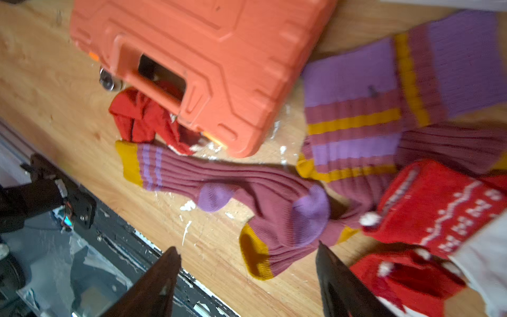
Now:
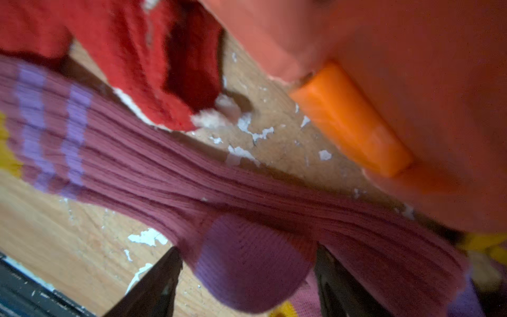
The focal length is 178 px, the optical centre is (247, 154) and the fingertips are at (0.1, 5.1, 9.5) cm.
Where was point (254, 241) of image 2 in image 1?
[217, 191]
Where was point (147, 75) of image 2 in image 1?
[176, 138]
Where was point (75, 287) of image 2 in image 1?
[162, 242]
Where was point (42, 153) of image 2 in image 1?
[149, 174]
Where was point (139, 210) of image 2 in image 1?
[181, 190]
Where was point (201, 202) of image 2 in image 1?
[201, 181]
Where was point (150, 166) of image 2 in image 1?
[182, 170]
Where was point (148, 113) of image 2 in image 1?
[179, 150]
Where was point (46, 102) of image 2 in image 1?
[150, 155]
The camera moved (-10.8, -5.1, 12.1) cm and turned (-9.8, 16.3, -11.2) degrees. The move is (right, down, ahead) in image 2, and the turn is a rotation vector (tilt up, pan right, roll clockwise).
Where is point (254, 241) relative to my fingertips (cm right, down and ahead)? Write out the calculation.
Match in image 1: (217, 191)
Lens distortion: small
With the camera's turn undone = (217, 191) rotated by (9.8, -16.3, 11.2) degrees = (158, 150)
Shift in x = 158 - 254 = -96 px
Pixels from centre = 158 - 247 = -89 px
Depth = (focal length × move right - pixels from centre × move ahead) / shift = (178 × (-10.8) - (-89) × 12.1) / (-96) = (-1922.4 - (-1076.9)) / (-96) = -845.5 / (-96) = 8.8 cm
Right of the camera ≈ 0.3 cm
Down from the camera ≈ 4.0 cm
From the fingertips = (right, down, depth) - fingertips = (0.3, 4.0, 8.8) - (0.1, 5.1, 9.5) = (0.2, -1.1, -0.7) cm
Between the fingers? maybe
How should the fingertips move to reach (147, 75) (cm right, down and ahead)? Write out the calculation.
Match in image 1: (176, 138)
Lens distortion: small
With the camera's turn undone = (176, 138) rotated by (9.8, -16.3, 11.2) degrees = (112, 78)
Shift in x = 112 - 147 = -35 px
Pixels from centre = 112 - 247 = -135 px
Depth = (focal length × move right - pixels from centre × move ahead) / shift = (178 × (-10.8) - (-135) × 12.1) / (-35) = (-1922.4 - (-1633.5)) / (-35) = -288.9 / (-35) = 8.3 cm
Right of the camera ≈ -4.7 cm
Down from the camera ≈ -3.4 cm
From the fingertips = (right, down, depth) - fingertips = (-4.7, -3.4, 8.3) - (0.1, 5.1, 9.5) = (-4.8, -8.5, -1.2) cm
Between the fingers? no
